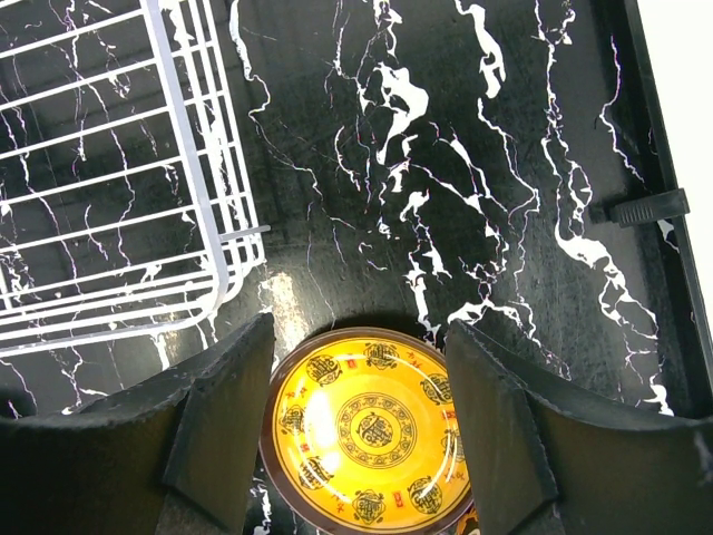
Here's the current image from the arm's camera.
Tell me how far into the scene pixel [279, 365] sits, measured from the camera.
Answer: 28.2 cm
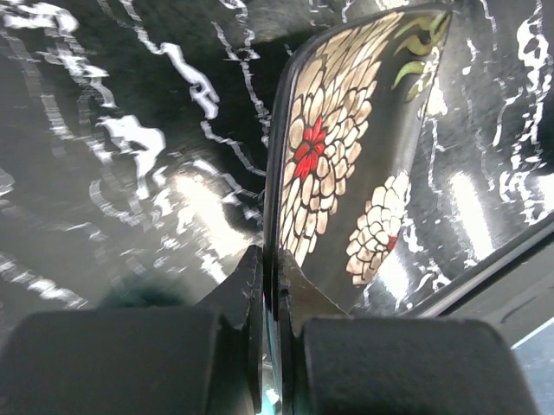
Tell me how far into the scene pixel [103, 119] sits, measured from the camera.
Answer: 21.2 cm
